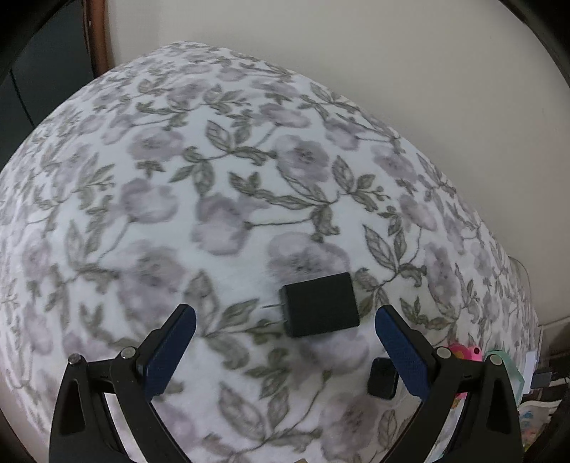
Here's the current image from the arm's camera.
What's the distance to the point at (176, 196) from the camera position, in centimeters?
Around 17.9 cm
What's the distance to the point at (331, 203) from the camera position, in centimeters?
Around 21.0 cm
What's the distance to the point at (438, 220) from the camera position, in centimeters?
Around 24.1 cm
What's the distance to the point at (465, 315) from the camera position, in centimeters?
Around 19.9 cm
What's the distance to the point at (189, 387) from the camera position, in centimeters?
Around 12.6 cm
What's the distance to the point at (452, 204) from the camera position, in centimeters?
Around 26.5 cm
